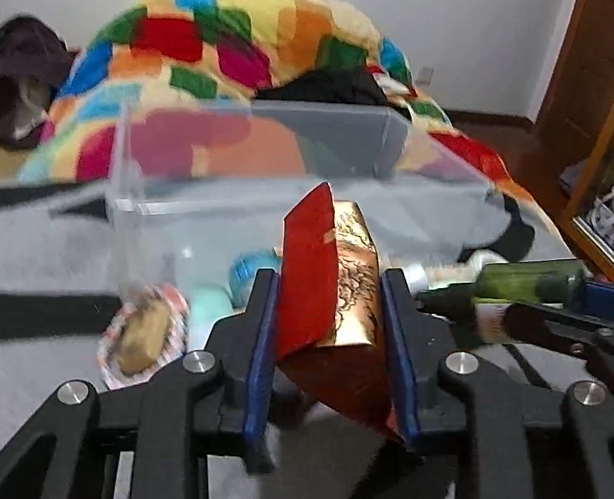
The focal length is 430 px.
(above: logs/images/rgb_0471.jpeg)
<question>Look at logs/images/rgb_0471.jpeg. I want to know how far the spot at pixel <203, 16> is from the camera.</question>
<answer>82.3 centimeters</answer>
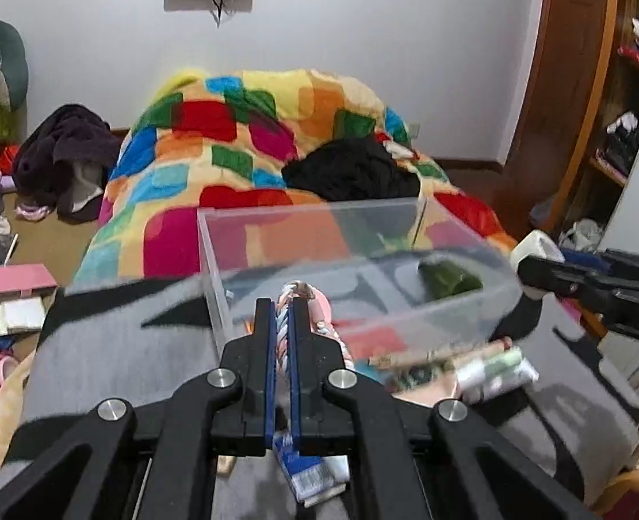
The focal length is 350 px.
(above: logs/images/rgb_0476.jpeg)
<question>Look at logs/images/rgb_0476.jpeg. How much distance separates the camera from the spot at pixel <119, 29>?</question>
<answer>118.6 centimeters</answer>
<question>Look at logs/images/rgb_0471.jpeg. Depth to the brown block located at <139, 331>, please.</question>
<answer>20.9 centimeters</answer>
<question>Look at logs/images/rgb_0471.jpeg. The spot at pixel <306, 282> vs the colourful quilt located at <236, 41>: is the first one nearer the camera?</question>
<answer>yes</answer>
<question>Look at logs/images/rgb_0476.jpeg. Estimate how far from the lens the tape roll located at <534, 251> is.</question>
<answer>19.5 centimeters</answer>
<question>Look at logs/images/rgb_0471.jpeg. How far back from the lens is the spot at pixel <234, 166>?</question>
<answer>38.0 centimeters</answer>
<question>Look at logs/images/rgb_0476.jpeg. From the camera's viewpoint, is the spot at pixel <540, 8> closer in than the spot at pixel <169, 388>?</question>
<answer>no</answer>
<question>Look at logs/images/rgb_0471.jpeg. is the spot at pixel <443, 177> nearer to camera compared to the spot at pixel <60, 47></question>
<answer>yes</answer>
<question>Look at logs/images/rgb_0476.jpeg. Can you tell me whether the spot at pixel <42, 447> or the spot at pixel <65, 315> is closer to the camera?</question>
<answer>the spot at pixel <42, 447></answer>
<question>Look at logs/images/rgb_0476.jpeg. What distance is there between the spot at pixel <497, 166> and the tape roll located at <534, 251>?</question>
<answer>264.5 centimeters</answer>
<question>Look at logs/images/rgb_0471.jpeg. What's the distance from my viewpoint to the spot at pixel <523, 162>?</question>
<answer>201.7 centimeters</answer>
